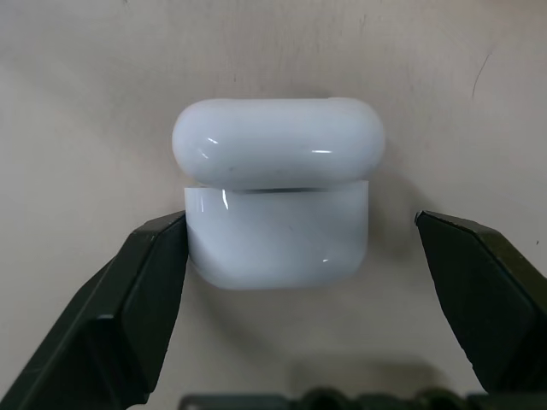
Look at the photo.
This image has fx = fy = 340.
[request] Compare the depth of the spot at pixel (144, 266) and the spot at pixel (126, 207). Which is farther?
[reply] The spot at pixel (126, 207) is more distant.
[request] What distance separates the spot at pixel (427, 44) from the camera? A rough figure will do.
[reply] Depth: 10 cm.
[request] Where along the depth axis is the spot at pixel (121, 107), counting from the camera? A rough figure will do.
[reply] Looks like 10 cm.
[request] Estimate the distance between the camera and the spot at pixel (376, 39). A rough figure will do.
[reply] Its depth is about 10 cm.
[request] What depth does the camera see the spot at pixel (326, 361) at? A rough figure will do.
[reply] About 10 cm from the camera.
